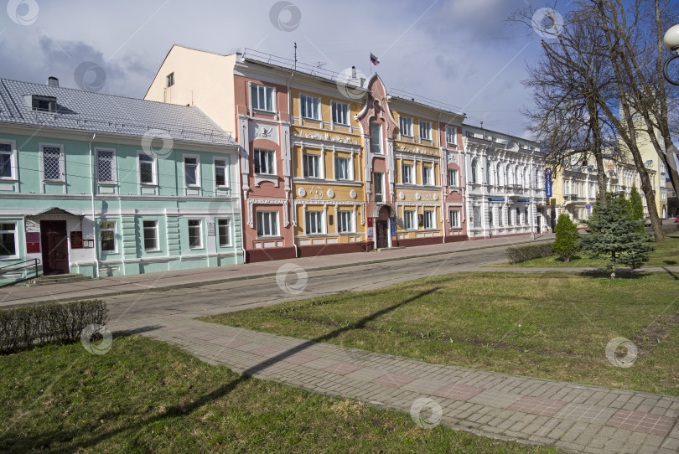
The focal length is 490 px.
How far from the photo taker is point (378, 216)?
3847cm

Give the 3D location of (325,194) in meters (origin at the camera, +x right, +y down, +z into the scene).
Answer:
(-0.98, -2.29, 34.72)

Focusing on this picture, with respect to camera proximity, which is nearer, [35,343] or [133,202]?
[35,343]

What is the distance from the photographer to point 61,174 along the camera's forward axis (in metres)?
23.0

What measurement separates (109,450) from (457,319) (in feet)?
23.4

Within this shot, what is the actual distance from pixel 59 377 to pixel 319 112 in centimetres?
3001

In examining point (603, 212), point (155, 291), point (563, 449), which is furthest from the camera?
point (155, 291)

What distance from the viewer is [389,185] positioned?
132 ft

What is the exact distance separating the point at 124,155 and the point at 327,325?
19.4m

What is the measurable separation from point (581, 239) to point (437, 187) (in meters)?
29.3

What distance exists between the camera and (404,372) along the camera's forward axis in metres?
6.55

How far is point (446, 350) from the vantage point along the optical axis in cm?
763

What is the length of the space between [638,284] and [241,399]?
40.4 ft

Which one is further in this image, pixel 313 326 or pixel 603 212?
pixel 603 212

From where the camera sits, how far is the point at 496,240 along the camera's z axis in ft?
154

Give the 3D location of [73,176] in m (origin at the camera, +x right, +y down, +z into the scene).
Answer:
(-12.65, -2.41, 23.27)

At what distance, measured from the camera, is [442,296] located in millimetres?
13133

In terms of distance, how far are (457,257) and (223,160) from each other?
1522 cm

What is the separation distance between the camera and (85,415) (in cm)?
525

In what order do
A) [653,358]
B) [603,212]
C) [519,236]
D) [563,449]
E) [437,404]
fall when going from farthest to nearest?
[519,236] → [603,212] → [653,358] → [437,404] → [563,449]

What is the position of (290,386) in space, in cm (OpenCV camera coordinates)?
(-61, 198, 605)

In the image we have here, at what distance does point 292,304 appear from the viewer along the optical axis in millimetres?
13055

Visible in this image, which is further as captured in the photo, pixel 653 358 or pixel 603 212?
pixel 603 212
